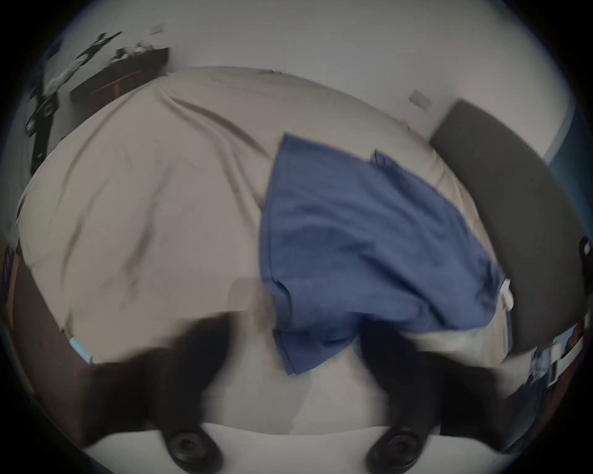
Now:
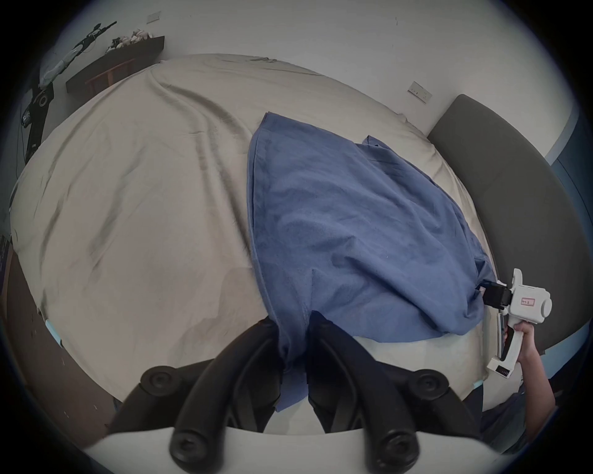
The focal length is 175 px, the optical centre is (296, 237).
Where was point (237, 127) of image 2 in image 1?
[260, 149]
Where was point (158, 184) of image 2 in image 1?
[192, 206]
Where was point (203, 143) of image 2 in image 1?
[230, 166]
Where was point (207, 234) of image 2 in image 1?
[249, 255]
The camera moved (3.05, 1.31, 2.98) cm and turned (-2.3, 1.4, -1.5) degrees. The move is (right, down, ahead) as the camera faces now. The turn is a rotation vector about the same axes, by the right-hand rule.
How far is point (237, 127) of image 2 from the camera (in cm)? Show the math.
Match in image 1: (260, 149)
Lens distortion: too large to triangulate
Estimated depth ≈ 24.4 cm
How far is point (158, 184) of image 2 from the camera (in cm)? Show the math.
Match in image 1: (192, 206)
Lens distortion: too large to triangulate
Estimated depth ≈ 16.4 cm
